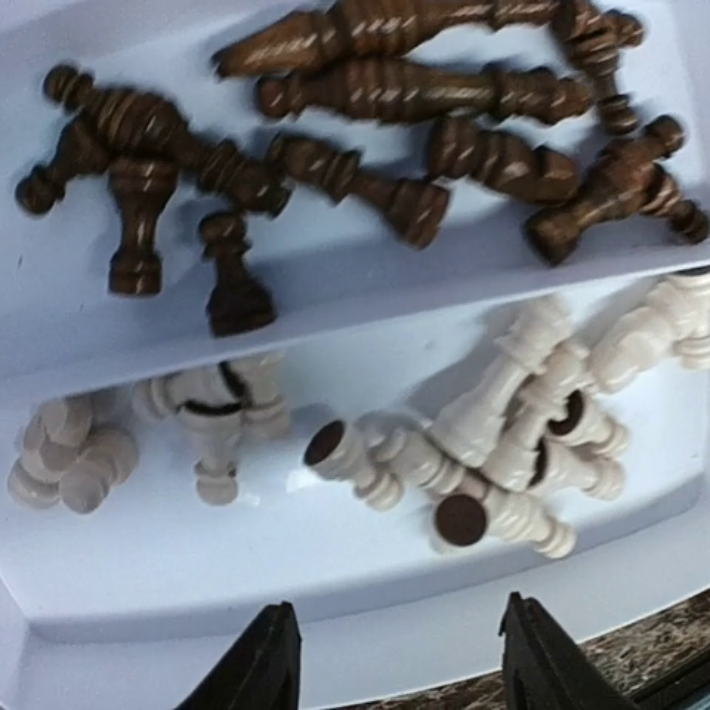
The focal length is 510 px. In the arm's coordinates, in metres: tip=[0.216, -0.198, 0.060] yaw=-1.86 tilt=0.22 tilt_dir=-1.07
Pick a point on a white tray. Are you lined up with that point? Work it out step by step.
White tray: pixel (111, 607)
Spot straight below the gripper: (375, 515)
Error right in the picture ≈ -0.091 m
Error up in the picture ≈ -0.039 m
Picture right, in the arm's axes = (cos(yaw), sin(yaw)) = (cos(-1.86), sin(-1.86)) = (-0.285, -0.958)
Picture up, in the arm's axes = (-sin(yaw), cos(yaw)) = (0.958, -0.285)
Move = error right × picture right + error up × picture up = -0.091 × (-0.285, -0.958) + (-0.039) × (0.958, -0.285) = (-0.011, 0.098) m
New position = tip + move = (0.216, -0.198) + (-0.011, 0.098) = (0.205, -0.100) m
Length of the move = √((-0.011)² + 0.098²) = 0.099 m
Lined up (within 0.02 m)? 0.099 ≥ 0.02, so no
